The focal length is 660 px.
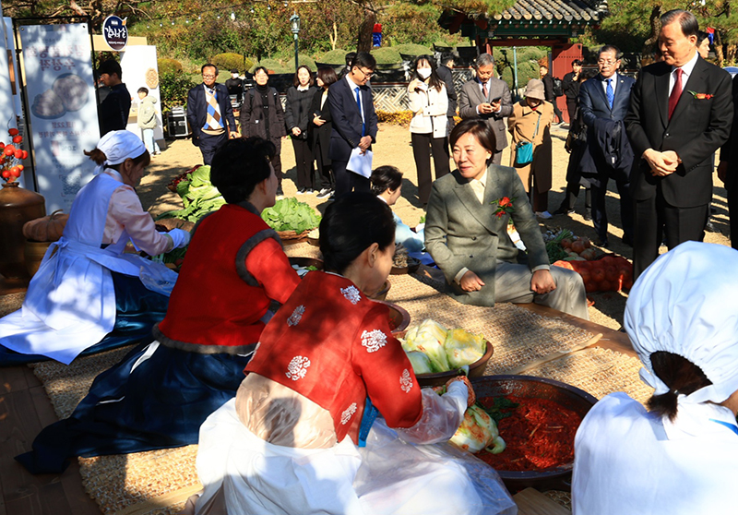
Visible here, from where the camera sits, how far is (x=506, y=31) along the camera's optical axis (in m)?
15.7

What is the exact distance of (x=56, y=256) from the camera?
13.6 ft

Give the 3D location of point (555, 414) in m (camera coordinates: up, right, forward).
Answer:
(-0.65, 0.78, 2.75)

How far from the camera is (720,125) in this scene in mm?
4285

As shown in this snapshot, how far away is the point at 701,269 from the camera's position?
1314mm

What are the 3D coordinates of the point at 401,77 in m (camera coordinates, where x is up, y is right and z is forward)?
(5.74, 1.04, 21.09)

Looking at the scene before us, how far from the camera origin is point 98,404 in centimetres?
296

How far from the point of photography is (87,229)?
159 inches

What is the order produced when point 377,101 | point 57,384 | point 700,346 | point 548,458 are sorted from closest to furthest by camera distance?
point 700,346 < point 548,458 < point 57,384 < point 377,101

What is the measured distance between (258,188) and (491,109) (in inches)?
217

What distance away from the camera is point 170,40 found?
32.3 m

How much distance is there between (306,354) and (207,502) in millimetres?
653

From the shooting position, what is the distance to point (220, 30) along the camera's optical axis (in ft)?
104

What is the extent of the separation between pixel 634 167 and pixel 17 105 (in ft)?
28.7

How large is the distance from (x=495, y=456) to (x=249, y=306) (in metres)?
1.24

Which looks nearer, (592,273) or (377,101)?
(592,273)

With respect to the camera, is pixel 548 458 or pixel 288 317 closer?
pixel 288 317

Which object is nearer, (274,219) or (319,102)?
(274,219)

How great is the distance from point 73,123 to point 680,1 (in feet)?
53.3

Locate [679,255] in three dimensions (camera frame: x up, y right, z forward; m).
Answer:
(0.00, 0.64, 1.36)

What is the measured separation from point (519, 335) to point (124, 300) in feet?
8.00

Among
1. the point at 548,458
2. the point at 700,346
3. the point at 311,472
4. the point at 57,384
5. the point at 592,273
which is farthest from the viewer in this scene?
the point at 592,273

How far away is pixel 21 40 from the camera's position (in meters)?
7.79
